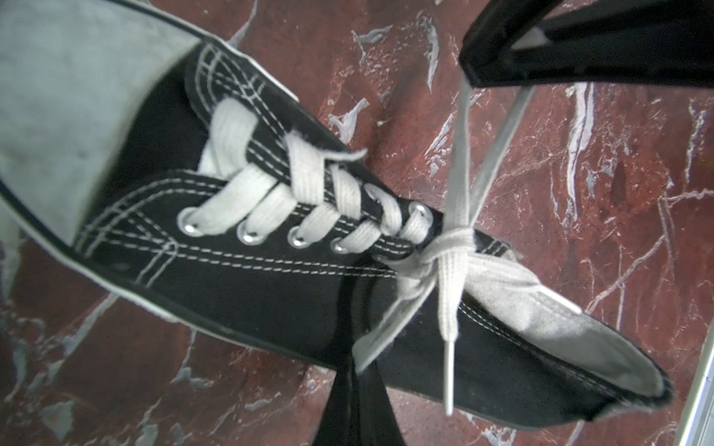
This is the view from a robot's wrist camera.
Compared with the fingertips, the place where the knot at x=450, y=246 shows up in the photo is higher.
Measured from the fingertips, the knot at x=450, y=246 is 5.5 cm away.
